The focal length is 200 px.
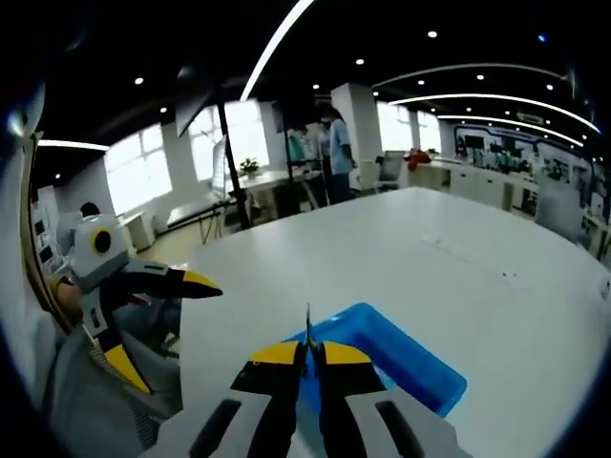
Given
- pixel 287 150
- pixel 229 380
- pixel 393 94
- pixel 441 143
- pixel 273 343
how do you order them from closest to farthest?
1. pixel 229 380
2. pixel 273 343
3. pixel 287 150
4. pixel 393 94
5. pixel 441 143

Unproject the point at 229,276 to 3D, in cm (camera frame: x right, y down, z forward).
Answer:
(-18.0, 7.5, 43.6)

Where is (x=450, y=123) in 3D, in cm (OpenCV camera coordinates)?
(474.0, -401.7, 460.9)

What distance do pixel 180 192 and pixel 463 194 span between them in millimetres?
4862

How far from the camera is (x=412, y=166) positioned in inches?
95.83

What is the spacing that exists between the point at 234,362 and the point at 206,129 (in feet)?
14.535

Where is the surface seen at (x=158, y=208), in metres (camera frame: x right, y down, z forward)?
(-3.177, -0.749, 3.407)

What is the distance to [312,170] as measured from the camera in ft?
7.352

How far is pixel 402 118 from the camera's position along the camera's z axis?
169.23 inches

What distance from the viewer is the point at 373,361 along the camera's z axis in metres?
0.208

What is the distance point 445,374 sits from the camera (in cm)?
12.9

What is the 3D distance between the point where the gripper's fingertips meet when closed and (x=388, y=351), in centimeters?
13.9

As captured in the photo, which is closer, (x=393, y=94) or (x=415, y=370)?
(x=415, y=370)

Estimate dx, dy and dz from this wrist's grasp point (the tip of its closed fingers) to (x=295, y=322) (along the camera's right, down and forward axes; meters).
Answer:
(-0.024, 0.059, 0.168)

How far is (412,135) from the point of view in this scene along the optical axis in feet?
15.045

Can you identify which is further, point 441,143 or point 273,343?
point 441,143

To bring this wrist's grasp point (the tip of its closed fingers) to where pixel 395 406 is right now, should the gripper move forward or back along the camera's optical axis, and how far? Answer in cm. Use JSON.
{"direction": "back", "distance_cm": 8.0}

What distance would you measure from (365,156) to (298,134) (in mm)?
2355

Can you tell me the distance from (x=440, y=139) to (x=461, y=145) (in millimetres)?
1599

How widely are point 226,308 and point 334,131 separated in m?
1.975

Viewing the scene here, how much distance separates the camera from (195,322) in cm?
30.4

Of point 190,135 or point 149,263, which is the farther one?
point 190,135

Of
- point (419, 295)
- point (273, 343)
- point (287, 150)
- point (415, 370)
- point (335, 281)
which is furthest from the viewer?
point (287, 150)

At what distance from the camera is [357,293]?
33.4 centimetres

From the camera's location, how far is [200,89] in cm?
50.0

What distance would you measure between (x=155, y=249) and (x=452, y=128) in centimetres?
892.2

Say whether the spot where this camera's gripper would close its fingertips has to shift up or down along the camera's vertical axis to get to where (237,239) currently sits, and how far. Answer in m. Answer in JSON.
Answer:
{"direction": "up", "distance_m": 0.073}
